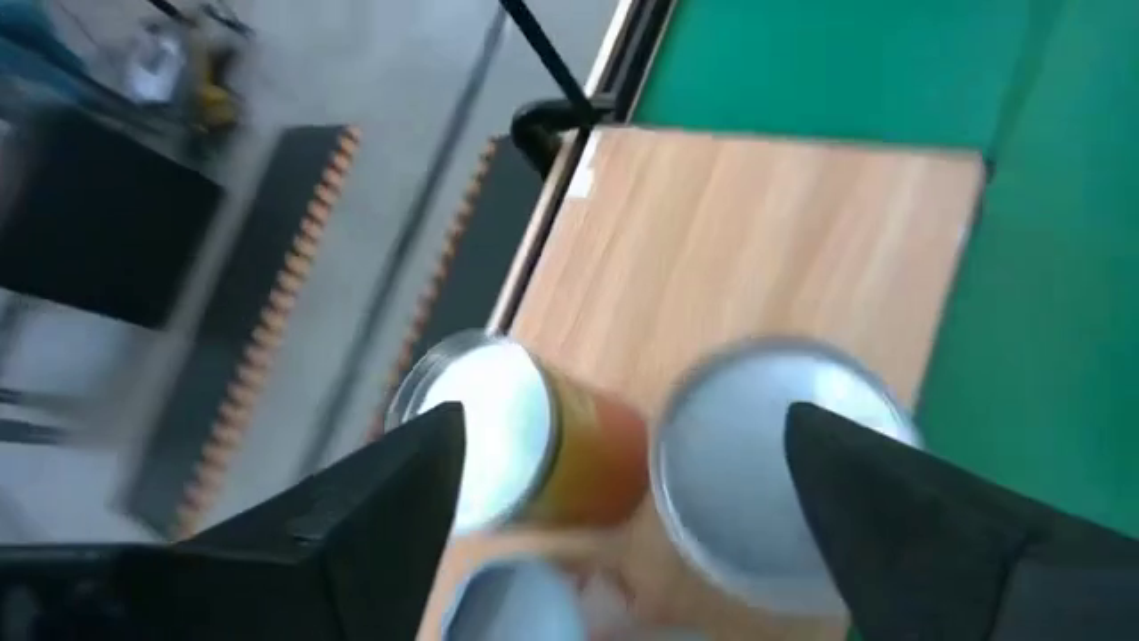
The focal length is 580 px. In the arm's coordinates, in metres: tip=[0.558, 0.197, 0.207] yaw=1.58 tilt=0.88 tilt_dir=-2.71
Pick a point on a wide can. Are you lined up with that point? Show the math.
Wide can: pixel (556, 469)
Spot straight below the gripper: (697, 468)
Error right in the picture ~ -0.046 m
Error up in the picture ~ 0.005 m
Picture right, in the arm's axes = (cos(yaw), sin(yaw)) = (cos(1.58), sin(1.58)) = (-0.009, 1.000)
Picture up, in the arm's axes = (-sin(yaw), cos(yaw)) = (-1.000, -0.009)
Move = error right * picture right + error up * picture up = -0.046 * (-0.009, 1.000) + 0.005 * (-1.000, -0.009) = (-0.005, -0.046) m
New position = tip + move = (0.558, 0.197) + (-0.005, -0.046) = (0.553, 0.151) m
Length of the move = sqrt((-0.005)**2 + (-0.046)**2) = 0.046 m
Lined up (within 0.02 m)? 0.046 >= 0.02, so no
